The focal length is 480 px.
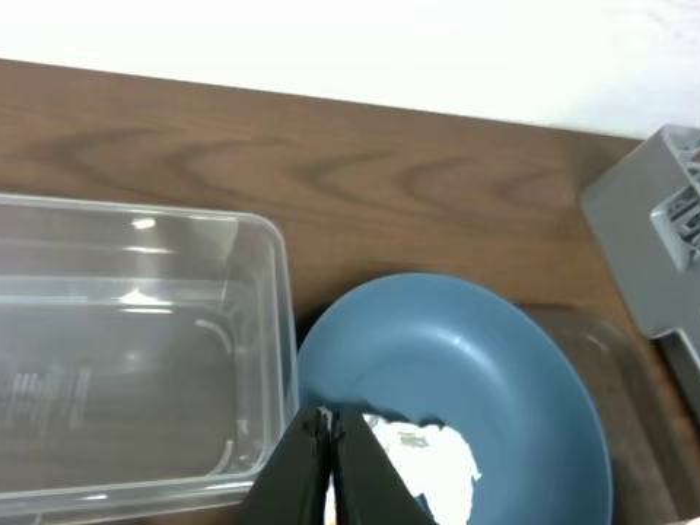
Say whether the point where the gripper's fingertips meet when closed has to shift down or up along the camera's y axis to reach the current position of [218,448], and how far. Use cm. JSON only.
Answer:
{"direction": "down", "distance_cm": 7.5}

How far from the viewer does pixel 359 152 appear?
440 millimetres

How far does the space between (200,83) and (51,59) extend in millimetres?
123

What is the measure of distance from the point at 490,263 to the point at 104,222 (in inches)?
12.17

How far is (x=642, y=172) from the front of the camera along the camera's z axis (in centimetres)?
44.7

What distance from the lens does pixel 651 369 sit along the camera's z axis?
41.1cm

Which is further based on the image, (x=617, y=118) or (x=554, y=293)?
(x=617, y=118)

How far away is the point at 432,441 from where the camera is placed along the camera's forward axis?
29.8cm

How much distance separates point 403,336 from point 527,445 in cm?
10.9

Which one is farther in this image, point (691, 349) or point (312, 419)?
point (691, 349)

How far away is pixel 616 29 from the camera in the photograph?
456 millimetres

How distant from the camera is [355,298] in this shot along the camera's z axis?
0.305 meters

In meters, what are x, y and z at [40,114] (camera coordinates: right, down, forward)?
(-0.242, -0.115, 0.354)

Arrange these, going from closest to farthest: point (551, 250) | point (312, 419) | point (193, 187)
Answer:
point (312, 419), point (193, 187), point (551, 250)

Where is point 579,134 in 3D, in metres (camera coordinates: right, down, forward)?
(0.269, -0.150, 0.571)

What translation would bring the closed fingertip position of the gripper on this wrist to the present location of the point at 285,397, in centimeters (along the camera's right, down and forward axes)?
(-2.1, 2.3, 10.2)

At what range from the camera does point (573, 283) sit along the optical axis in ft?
1.440

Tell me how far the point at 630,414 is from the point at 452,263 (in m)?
0.179

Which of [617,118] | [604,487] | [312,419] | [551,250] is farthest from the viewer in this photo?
[617,118]

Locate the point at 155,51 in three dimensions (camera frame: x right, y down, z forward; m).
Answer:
(-0.167, -0.181, 0.396)

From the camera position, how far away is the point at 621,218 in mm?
462

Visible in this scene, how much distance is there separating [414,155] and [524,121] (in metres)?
0.166

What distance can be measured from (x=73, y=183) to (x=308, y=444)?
33.3 cm

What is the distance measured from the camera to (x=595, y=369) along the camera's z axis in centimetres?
39.1

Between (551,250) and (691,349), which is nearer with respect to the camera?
(691,349)

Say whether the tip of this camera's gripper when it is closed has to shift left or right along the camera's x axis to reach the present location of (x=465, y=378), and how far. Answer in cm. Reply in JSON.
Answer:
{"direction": "right", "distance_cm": 8.8}

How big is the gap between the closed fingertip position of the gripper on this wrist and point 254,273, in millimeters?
171
